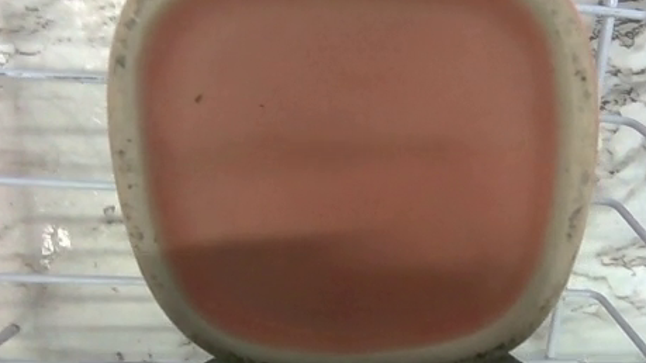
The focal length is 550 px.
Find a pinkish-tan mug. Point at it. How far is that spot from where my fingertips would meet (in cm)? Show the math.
Where the fingertips would meet: pixel (378, 273), depth: about 14.9 cm
Pinkish-tan mug: pixel (355, 92), depth: about 5.9 cm
Ahead = object depth - fingertip depth = 5.9 - 14.9 = -9.0 cm
Right of the fingertips: about 0.1 cm
Down from the fingertips: about -3.1 cm
Total distance = sqrt(ahead^2 + right^2 + down^2) = sqrt((-9.0)^2 + 0.1^2 + (-3.1)^2) = 9.5 cm
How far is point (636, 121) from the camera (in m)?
0.20
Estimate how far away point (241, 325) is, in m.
0.07
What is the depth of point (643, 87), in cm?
20.0
